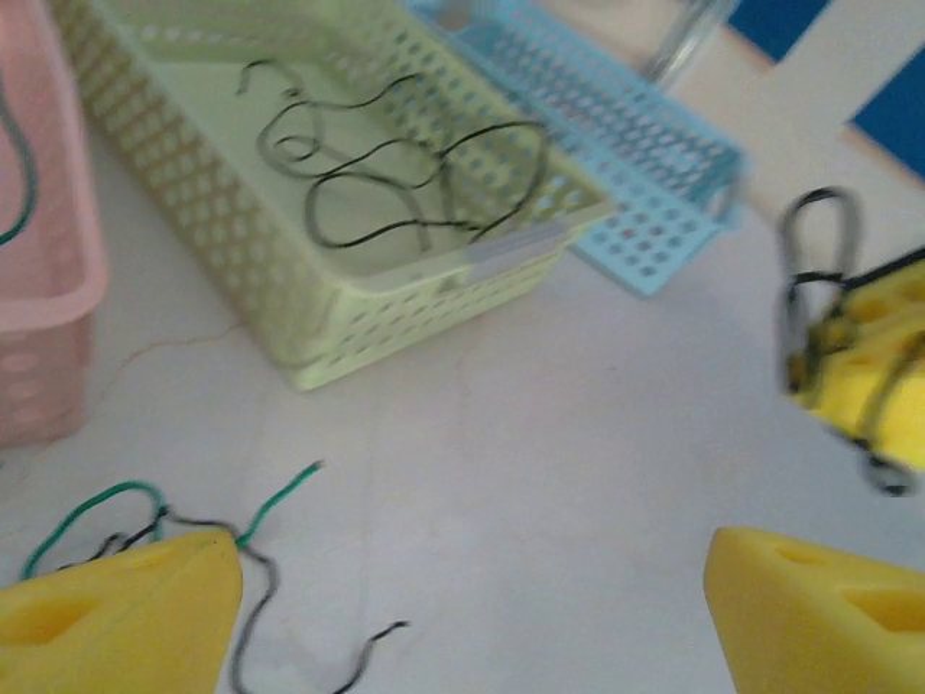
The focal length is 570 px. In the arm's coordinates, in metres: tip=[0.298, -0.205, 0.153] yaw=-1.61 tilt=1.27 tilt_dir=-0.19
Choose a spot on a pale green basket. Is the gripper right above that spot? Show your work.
Pale green basket: at (325, 317)
Where the gripper would land: below the image
Gap right in the image: about -0.028 m
Gap up in the image: about 0.122 m
Image right, in the arm's axes = (cos(yaw), sin(yaw)) = (cos(-1.61), sin(-1.61)) = (-0.039, -0.999)
Image up, in the arm's axes = (-sin(yaw), cos(yaw)) = (0.999, -0.039)
Move = gap right * image right + gap up * image up = -0.028 * (-0.039, -0.999) + 0.122 * (0.999, -0.039) = (0.123, 0.023) m
New position = tip + move = (0.298, -0.205) + (0.123, 0.023) = (0.421, -0.182) m
Length of the move = sqrt(0.123^2 + 0.023^2) = 0.125 m
Lined up (within 0.02 m)? 0.125 >= 0.02, so no
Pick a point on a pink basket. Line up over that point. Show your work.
Pink basket: at (52, 266)
Where the gripper would land: below the image
Gap right in the image: about -0.139 m
Gap up in the image: about 0.153 m
Image right, in the arm's axes = (cos(yaw), sin(yaw)) = (cos(-1.61), sin(-1.61)) = (-0.039, -0.999)
Image up, in the arm's axes = (-sin(yaw), cos(yaw)) = (0.999, -0.039)
Move = gap right * image right + gap up * image up = -0.139 * (-0.039, -0.999) + 0.153 * (0.999, -0.039) = (0.158, 0.133) m
New position = tip + move = (0.298, -0.205) + (0.158, 0.133) = (0.456, -0.072) m
Length of the move = sqrt(0.158^2 + 0.133^2) = 0.207 m
Lined up before moving (within 0.02 m)? 0.207 >= 0.02, so no
